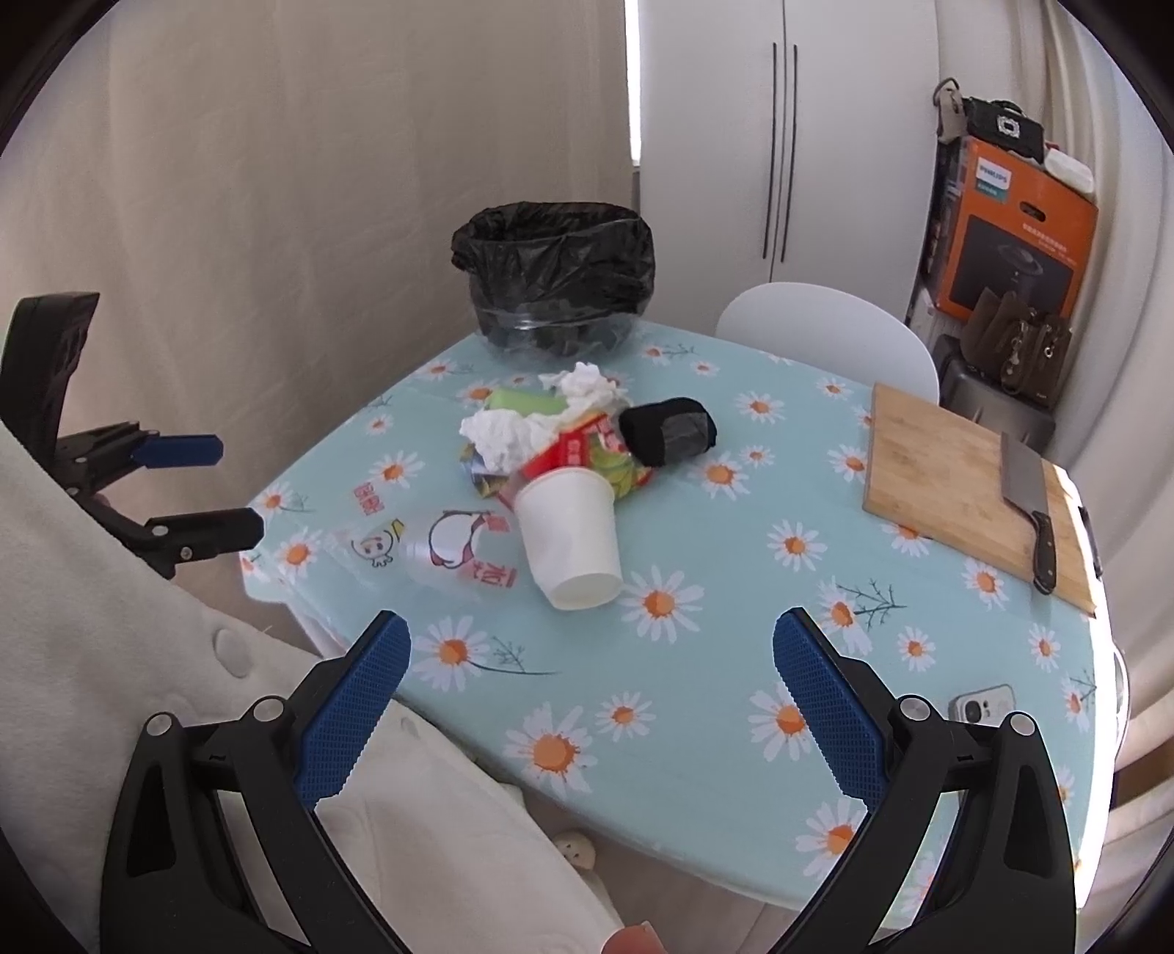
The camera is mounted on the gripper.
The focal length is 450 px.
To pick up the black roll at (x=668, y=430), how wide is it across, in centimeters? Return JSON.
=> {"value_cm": 6.2}
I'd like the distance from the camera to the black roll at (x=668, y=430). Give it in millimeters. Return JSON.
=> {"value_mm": 404}
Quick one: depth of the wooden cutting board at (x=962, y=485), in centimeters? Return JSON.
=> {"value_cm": 36.9}
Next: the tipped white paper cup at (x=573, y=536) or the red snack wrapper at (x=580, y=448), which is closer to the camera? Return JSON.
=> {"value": "tipped white paper cup"}
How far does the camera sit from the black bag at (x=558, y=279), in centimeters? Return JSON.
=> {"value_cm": 45.6}
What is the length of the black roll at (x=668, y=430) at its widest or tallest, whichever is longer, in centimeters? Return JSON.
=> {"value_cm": 8.7}
